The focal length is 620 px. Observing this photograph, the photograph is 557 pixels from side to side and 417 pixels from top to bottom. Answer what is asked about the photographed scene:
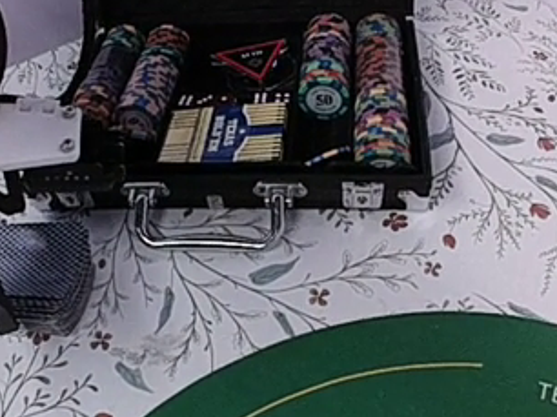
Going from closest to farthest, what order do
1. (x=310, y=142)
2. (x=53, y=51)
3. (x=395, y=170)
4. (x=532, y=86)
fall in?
(x=395, y=170)
(x=310, y=142)
(x=532, y=86)
(x=53, y=51)

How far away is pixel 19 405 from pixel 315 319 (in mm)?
192

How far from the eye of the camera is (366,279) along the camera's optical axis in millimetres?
386

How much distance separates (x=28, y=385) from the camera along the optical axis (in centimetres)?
35.5

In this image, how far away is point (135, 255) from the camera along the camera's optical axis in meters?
0.42

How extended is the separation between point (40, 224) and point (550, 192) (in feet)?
1.19

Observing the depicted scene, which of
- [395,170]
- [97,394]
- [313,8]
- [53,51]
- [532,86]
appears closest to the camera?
[97,394]

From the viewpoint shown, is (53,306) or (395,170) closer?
(53,306)

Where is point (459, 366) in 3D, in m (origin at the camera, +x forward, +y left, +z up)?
(0.336, -0.104, -0.089)

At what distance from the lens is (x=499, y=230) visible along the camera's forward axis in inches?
15.86

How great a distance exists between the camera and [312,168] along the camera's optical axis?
0.41 m

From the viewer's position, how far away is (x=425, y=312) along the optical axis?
0.36m

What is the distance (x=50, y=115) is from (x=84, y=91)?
0.19 metres

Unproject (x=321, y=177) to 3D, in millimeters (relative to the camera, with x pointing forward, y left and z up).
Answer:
(404, -28, 20)

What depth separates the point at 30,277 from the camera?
0.38m

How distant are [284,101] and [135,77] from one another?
12.2cm

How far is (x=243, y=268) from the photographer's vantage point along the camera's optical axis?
402mm

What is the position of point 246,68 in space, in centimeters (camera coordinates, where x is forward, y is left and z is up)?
(50.9, 2.6, 11.7)

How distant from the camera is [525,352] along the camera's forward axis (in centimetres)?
33.7

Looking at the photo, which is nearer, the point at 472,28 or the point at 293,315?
the point at 293,315

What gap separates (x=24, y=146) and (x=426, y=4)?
0.46 meters

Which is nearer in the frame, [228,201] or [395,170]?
[395,170]

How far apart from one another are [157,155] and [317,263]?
0.481 ft
